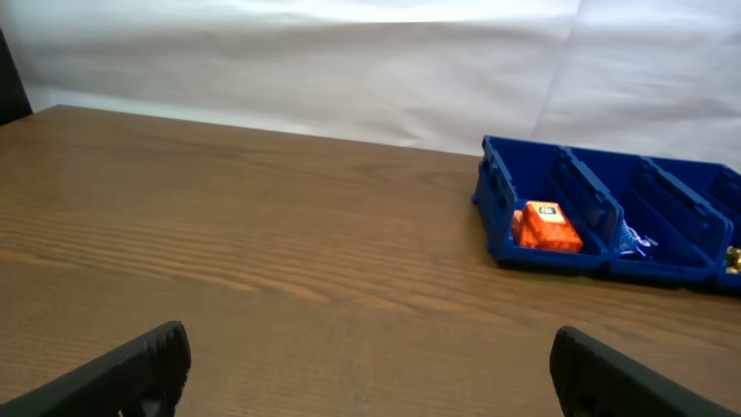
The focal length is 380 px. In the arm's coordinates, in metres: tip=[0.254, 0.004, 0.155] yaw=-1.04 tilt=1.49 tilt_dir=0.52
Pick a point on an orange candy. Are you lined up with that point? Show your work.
Orange candy: at (545, 226)
Spot straight below the gripper: below the image
Offset right in the image ≈ 0.177 m
Offset up in the image ≈ 0.251 m
Image right, in the arm's axes = (cos(yaw), sin(yaw)) = (cos(-1.04), sin(-1.04)) = (0.506, -0.862)
Image up, in the arm's axes = (-sin(yaw), cos(yaw)) = (0.862, 0.506)
Move = offset right * image right + offset up * image up = 0.177 * (0.506, -0.862) + 0.251 * (0.862, 0.506) = (0.306, -0.026) m
New position = tip + move = (0.254, 0.004) + (0.306, -0.026) = (0.560, -0.022) m
Length of the move = sqrt(0.306^2 + (-0.026)^2) = 0.307 m
Lined up (within 0.02 m)? 0.307 >= 0.02, so no
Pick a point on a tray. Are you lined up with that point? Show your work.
Tray: at (579, 174)
Spot straight below the gripper: below the image
Offset right in the image ≈ 0.223 m
Offset up in the image ≈ 0.309 m
Image right, in the arm's axes = (cos(yaw), sin(yaw)) = (cos(-1.04), sin(-1.04)) = (0.506, -0.862)
Image up, in the arm's axes = (-sin(yaw), cos(yaw)) = (0.862, 0.506)
Move = offset right * image right + offset up * image up = 0.223 * (0.506, -0.862) + 0.309 * (0.862, 0.506) = (0.379, -0.036) m
New position = tip + move = (0.254, 0.004) + (0.379, -0.036) = (0.633, -0.032) m
Length of the move = sqrt(0.379^2 + (-0.036)^2) = 0.381 m
Lined up (within 0.02 m)? 0.381 >= 0.02, so no
